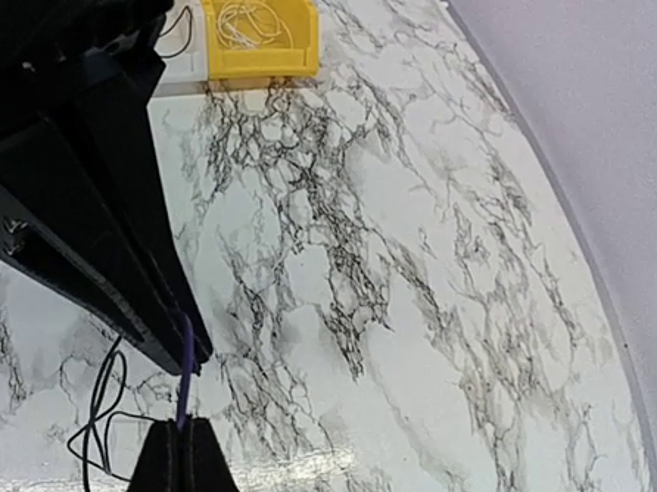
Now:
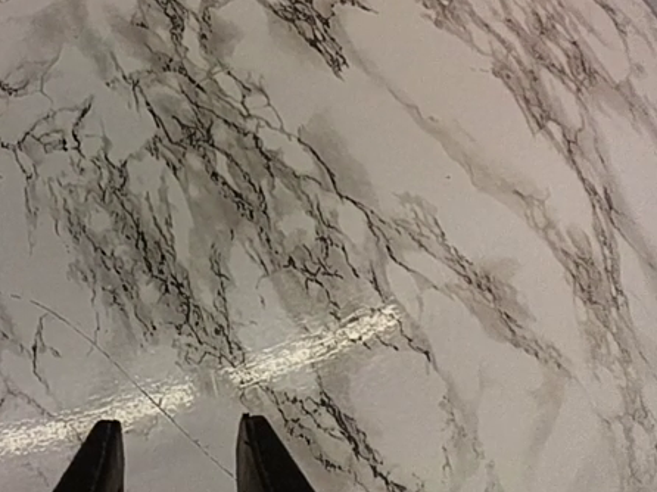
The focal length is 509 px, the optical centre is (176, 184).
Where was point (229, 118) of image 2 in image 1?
[279, 401]
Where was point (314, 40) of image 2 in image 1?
[346, 350]
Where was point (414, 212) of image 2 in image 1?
[377, 479]
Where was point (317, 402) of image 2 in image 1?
out of view
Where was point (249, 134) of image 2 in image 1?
[289, 415]
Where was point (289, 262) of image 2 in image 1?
out of view
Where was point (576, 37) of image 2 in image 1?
[533, 353]
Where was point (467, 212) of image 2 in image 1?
[410, 482]
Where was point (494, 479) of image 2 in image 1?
out of view
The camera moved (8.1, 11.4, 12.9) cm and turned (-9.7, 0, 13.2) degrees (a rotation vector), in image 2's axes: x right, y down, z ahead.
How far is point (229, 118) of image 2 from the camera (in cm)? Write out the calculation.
Match in image 1: (279, 401)
Lens distortion: too large to triangulate
Depth by eye ≈ 25.2 cm
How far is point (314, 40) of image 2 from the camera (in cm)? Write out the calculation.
Match in image 1: (346, 350)
Lens distortion: too large to triangulate
Depth by eye ≈ 27.0 cm
